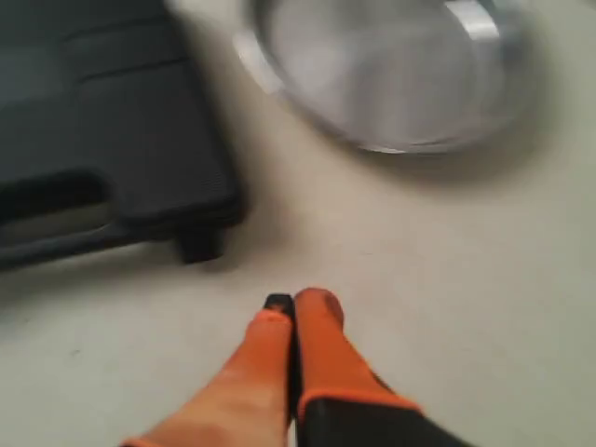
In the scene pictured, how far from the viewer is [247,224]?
1.108 feet

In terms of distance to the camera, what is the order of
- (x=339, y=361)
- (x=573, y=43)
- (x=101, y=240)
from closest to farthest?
(x=339, y=361) < (x=101, y=240) < (x=573, y=43)

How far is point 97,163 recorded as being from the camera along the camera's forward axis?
0.973ft

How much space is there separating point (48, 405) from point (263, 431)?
0.981 ft

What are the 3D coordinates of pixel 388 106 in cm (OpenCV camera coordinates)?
(7.4, -8.0, 37.2)

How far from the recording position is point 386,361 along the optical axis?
310mm

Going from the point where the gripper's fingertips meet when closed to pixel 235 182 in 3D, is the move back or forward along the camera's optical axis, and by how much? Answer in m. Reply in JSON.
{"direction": "forward", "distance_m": 0.169}

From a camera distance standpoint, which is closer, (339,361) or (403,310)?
(339,361)

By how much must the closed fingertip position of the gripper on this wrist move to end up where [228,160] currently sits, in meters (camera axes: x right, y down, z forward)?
(-0.044, -0.061, 0.179)

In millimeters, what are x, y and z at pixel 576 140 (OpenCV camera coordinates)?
(221, -51, 366)

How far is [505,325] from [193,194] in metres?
0.23

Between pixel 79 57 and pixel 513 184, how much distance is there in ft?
1.11

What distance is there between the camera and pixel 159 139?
0.993 feet

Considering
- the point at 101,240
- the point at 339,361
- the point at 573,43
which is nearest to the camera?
the point at 339,361

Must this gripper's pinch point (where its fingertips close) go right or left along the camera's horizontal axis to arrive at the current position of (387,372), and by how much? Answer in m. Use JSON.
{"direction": "right", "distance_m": 0.061}

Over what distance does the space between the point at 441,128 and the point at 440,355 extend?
0.566 ft

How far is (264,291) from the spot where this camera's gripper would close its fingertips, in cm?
20.6

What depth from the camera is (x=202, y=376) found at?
0.30 m

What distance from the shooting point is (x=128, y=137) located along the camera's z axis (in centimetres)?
30.4

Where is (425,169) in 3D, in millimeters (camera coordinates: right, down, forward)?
(99, -28, 354)

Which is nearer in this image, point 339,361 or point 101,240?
point 339,361

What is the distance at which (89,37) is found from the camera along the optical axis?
0.35 metres

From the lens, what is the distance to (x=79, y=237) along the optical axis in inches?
11.21

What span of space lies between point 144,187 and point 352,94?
183 millimetres

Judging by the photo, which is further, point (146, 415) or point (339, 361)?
point (146, 415)

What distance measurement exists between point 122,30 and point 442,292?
303 mm

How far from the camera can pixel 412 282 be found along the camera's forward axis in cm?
32.7
